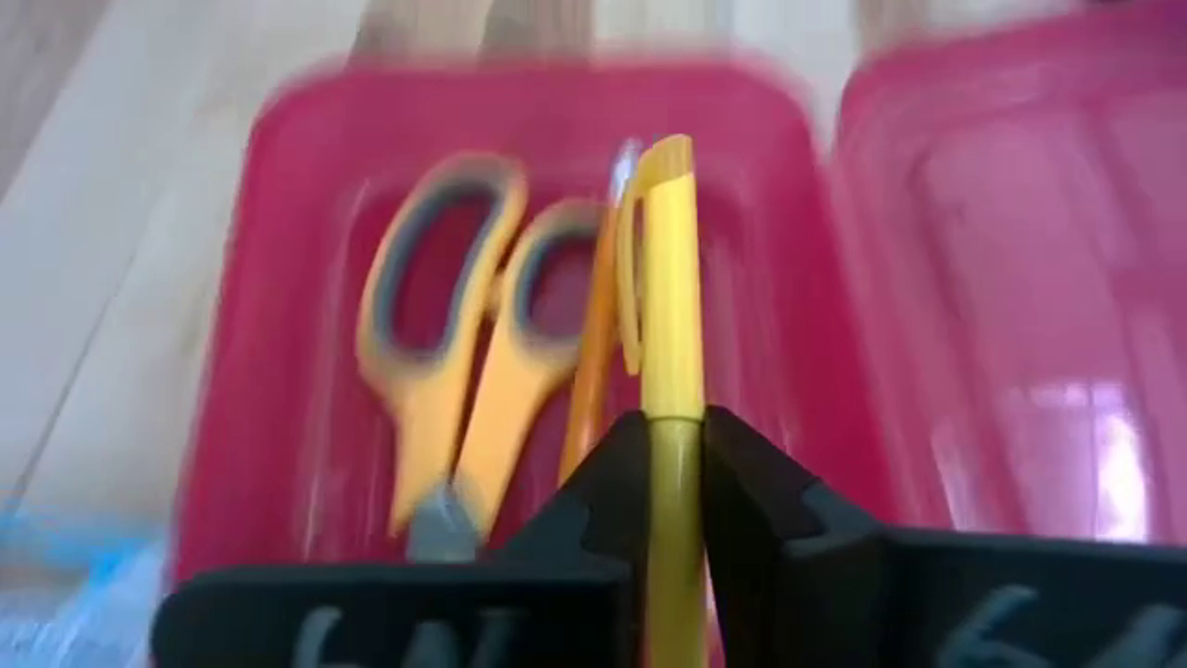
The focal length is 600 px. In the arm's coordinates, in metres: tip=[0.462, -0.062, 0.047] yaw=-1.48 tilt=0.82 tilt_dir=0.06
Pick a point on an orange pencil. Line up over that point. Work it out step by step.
Orange pencil: pixel (594, 353)
Where the gripper would land: (650, 438)
Error right in the picture: about -0.010 m
Error up in the picture: about 0.027 m
Picture right, in the arm's axes = (cos(yaw), sin(yaw)) = (cos(-1.48), sin(-1.48)) = (0.091, -0.996)
Picture up, in the arm's axes = (-sin(yaw), cos(yaw)) = (0.996, 0.091)
Move = error right * picture right + error up * picture up = -0.010 * (0.091, -0.996) + 0.027 * (0.996, 0.091) = (0.026, 0.012) m
Target = tip + move = (0.462, -0.062) + (0.026, 0.012) = (0.488, -0.050) m
Distance to move = sqrt(0.026^2 + 0.012^2) = 0.029 m
Lined up already (within 0.02 m)? 0.029 >= 0.02, so no
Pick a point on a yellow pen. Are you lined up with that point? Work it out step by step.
Yellow pen: pixel (670, 279)
Where the gripper would land: (650, 438)
Error right in the picture: about 0.002 m
Error up in the picture: about 0.023 m
Picture right, in the arm's axes = (cos(yaw), sin(yaw)) = (cos(-1.48), sin(-1.48)) = (0.091, -0.996)
Picture up, in the arm's axes = (-sin(yaw), cos(yaw)) = (0.996, 0.091)
Move = error right * picture right + error up * picture up = 0.002 * (0.091, -0.996) + 0.023 * (0.996, 0.091) = (0.023, 0.000) m
Target = tip + move = (0.462, -0.062) + (0.023, 0.000) = (0.485, -0.062) m
Distance to move = sqrt(0.023^2 + 0.000^2) = 0.023 m
Lined up (within 0.02 m)? 0.023 >= 0.02, so no
